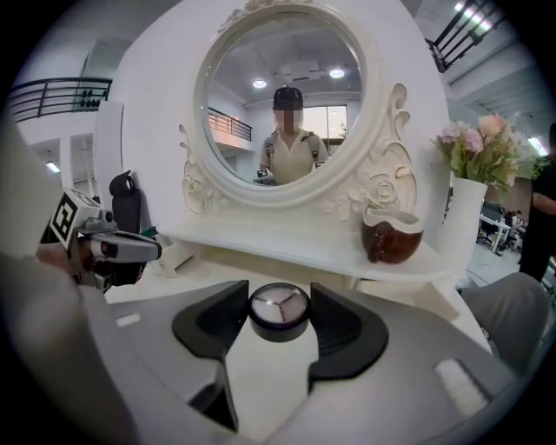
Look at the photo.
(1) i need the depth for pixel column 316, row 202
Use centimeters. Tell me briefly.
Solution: The depth of pixel column 316, row 202 is 27.5 cm.
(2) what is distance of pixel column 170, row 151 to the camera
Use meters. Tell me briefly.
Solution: In this image, the depth of pixel column 170, row 151 is roughly 0.428 m.
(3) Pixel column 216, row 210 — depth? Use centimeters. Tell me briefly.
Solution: Measured from the camera, pixel column 216, row 210 is 38.1 cm away.
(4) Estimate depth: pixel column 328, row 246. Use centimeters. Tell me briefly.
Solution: Pixel column 328, row 246 has a depth from the camera of 23.1 cm.
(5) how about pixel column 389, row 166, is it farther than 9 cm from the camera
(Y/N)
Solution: Y
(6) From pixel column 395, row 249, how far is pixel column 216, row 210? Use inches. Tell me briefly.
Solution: As the crow flies, pixel column 395, row 249 to pixel column 216, row 210 is 17.0 in.
